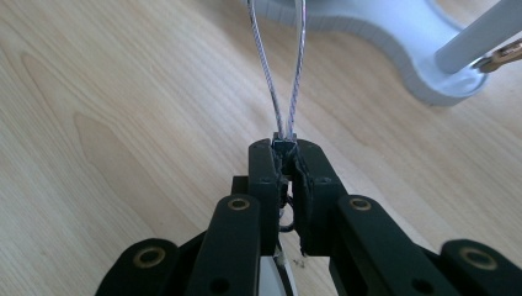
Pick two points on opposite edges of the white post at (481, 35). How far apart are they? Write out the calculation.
Real size ≈ 1.9 cm
Endpoints: (473, 23), (491, 50)
Apparent size = √((491 − 473)² + (50 − 23)²) = 32 px
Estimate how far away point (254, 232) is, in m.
0.061
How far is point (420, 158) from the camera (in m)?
0.182
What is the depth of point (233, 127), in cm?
17.8
